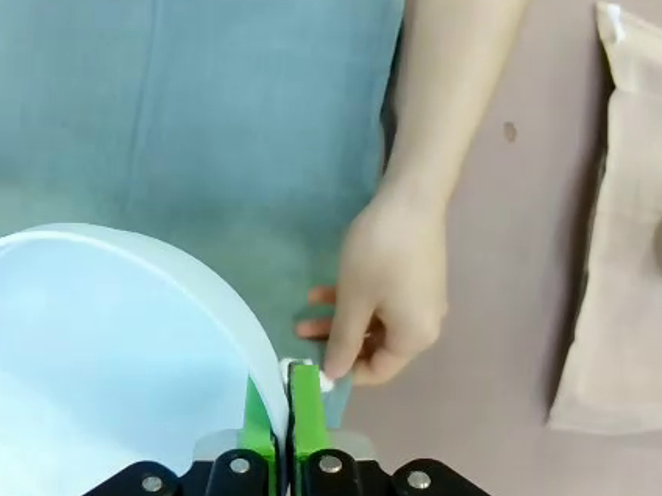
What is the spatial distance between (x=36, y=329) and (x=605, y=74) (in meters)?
0.459

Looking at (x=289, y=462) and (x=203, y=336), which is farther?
(x=203, y=336)

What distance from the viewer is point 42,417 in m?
0.150

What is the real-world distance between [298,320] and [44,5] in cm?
35.2

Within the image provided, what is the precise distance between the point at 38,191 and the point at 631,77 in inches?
20.05

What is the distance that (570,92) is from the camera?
0.432 meters

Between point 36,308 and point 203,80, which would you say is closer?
point 36,308

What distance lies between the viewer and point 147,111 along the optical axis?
43.6 centimetres

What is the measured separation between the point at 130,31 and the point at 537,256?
384 mm

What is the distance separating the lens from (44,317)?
0.461 feet

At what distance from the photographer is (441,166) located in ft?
1.007

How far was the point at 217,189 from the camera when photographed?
44.1 centimetres

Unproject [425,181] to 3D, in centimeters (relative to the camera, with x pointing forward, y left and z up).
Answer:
(30.9, -5.2, 3.6)

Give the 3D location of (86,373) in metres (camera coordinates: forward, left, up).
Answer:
(0.152, 0.071, -0.037)

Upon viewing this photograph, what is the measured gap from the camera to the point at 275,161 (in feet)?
1.433

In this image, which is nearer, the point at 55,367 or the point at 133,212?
the point at 55,367

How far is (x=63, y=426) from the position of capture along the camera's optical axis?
0.153 m
